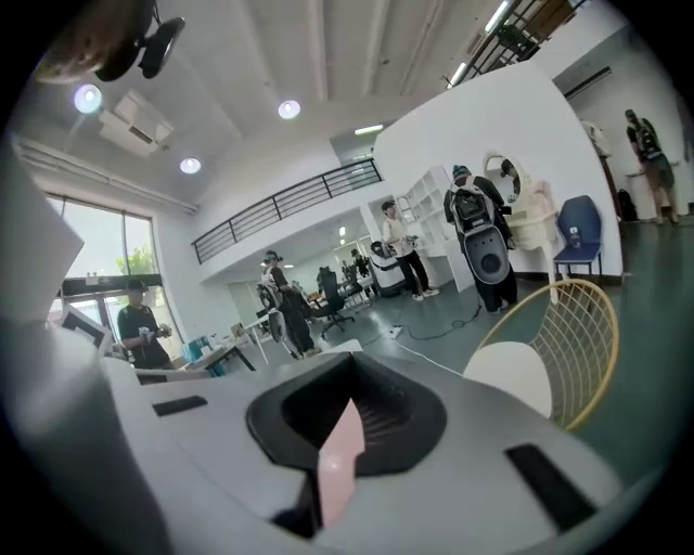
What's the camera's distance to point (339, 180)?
4.13 metres
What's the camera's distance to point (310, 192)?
4.08 metres
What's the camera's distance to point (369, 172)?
4.15 metres
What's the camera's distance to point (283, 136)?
3.85 metres
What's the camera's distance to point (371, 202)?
4.03 metres
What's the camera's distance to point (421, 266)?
2.81 metres
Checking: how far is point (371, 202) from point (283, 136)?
3.45 metres
